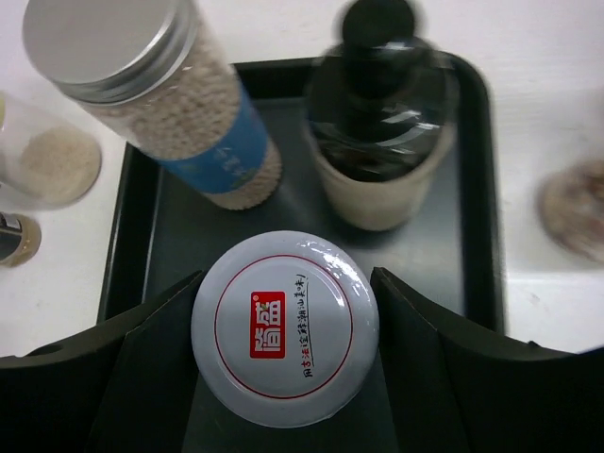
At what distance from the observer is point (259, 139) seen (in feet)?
0.669

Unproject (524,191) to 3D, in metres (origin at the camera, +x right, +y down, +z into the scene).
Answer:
(0.137, -0.024, 0.229)

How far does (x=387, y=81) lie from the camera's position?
122mm

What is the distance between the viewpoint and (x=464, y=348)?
0.226 feet

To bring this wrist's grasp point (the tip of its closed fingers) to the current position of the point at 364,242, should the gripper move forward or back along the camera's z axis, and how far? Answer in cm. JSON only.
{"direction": "forward", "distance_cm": 9.0}

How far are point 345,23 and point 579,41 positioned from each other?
0.742 ft

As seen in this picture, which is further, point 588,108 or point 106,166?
point 106,166

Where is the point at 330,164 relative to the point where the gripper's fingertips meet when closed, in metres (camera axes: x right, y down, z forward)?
(0.016, -0.047, 0.009)

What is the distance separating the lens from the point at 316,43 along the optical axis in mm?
279

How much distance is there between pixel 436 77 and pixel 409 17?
0.104 feet

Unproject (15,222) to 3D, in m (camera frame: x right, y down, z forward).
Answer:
(-0.210, -0.005, 0.268)

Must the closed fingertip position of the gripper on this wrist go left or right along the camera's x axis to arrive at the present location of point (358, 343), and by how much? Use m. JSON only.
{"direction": "right", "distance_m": 0.021}

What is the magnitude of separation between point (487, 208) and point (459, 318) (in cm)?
13.9

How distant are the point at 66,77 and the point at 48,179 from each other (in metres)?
0.169

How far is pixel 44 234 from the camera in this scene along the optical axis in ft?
0.928

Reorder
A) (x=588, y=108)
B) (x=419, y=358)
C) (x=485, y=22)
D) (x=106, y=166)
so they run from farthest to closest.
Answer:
(x=106, y=166) → (x=485, y=22) → (x=588, y=108) → (x=419, y=358)

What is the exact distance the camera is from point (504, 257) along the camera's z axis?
22.3cm

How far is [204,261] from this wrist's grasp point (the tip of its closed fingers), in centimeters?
12.3

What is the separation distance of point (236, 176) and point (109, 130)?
6.20 inches

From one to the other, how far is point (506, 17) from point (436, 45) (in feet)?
0.169

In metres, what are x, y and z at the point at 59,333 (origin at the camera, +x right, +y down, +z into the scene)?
(-0.174, 0.074, 0.262)

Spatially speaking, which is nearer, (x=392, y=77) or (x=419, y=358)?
(x=419, y=358)

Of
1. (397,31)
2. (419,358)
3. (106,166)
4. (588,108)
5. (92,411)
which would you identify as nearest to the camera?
(92,411)

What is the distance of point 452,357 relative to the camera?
0.226 ft

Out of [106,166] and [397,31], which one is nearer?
[397,31]

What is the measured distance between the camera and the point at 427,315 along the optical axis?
93mm

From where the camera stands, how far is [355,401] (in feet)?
0.717
